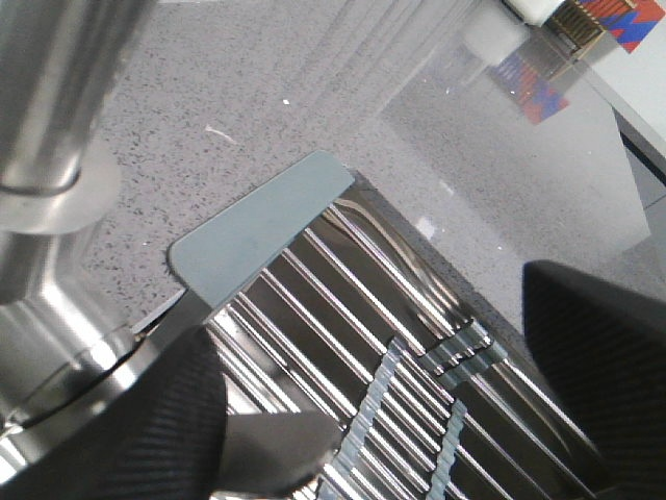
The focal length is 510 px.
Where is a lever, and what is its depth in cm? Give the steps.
Position in the image: (286, 449)
Opposite edges: (221, 457), (335, 452)
Apparent size = sqrt((335 - 221)^2 + (457 - 452)^2) = 114 px
Actual size: about 2.4 cm
Depth = focal length * actual size / apparent size = 510 * 2.4 / 114 = 10.7 cm
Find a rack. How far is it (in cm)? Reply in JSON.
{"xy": [416, 344], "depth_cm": 38.4}
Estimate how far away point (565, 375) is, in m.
0.101
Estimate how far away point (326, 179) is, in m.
0.351
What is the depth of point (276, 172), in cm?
31.9
